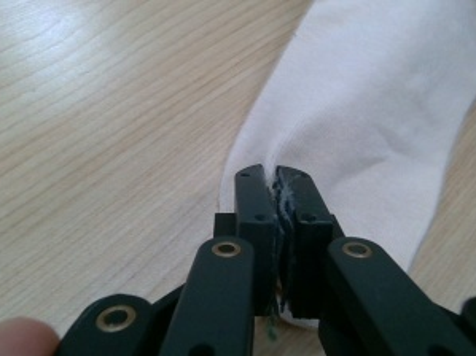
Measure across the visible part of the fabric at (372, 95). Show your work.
Real span: about 7.6 cm
Edges: (287, 45), (453, 142)
Span in pixels = sqrt((453 - 287)^2 + (142 - 45)^2) = 192 px
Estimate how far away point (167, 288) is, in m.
0.10
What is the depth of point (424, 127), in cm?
12.3
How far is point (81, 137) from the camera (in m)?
0.12
